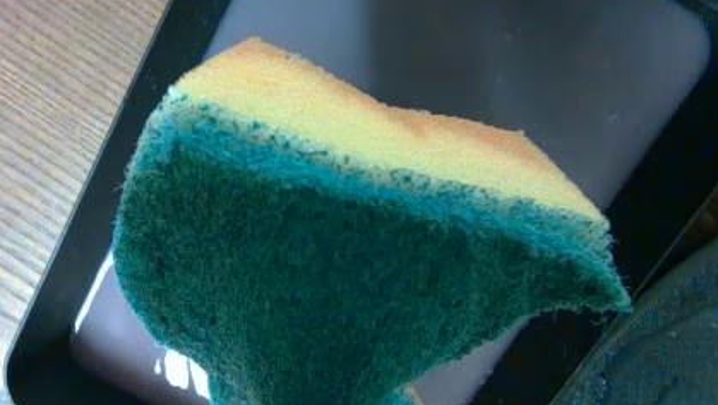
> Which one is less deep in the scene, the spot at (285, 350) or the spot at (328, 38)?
The spot at (285, 350) is nearer.
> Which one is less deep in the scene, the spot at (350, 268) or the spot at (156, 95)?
The spot at (350, 268) is nearer.
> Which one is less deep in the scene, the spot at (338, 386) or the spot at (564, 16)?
The spot at (338, 386) is nearer.
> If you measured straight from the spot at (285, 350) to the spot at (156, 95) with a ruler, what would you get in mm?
Somewhere around 153 mm.
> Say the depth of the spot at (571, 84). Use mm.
Looks like 227 mm.
